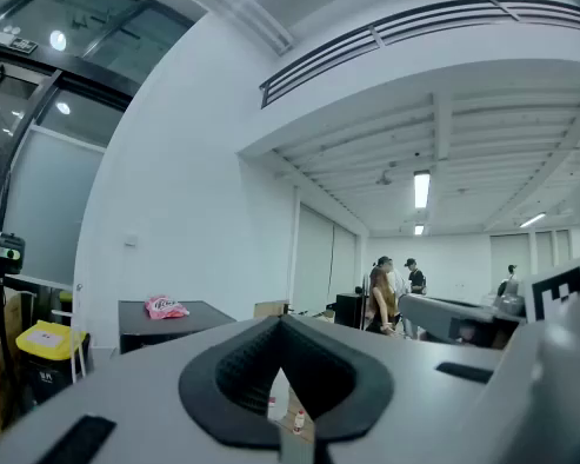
The camera is separated from point (250,167) by 1.99 metres.
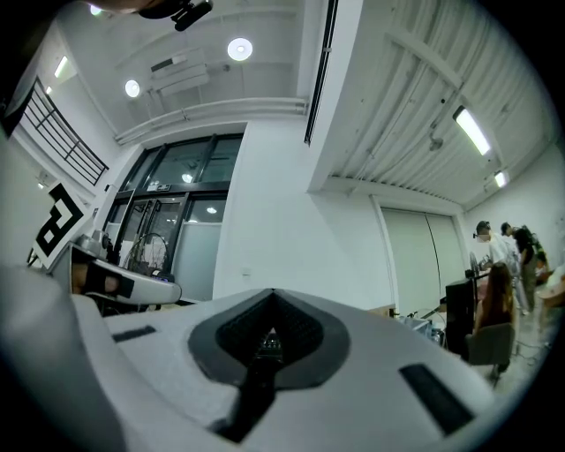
The camera is separated from point (188,140) by 2.97 metres.
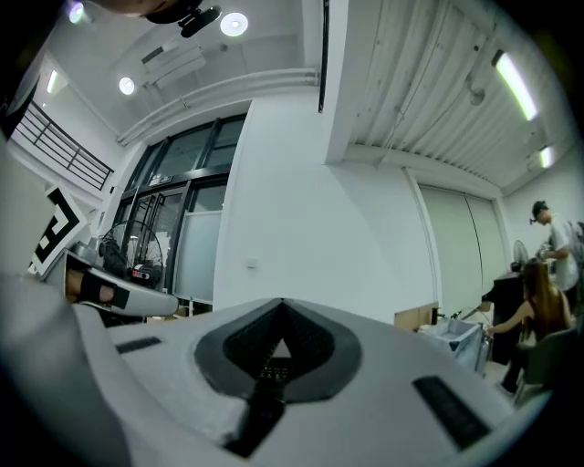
The camera is separated from point (221,136) by 2.50 metres.
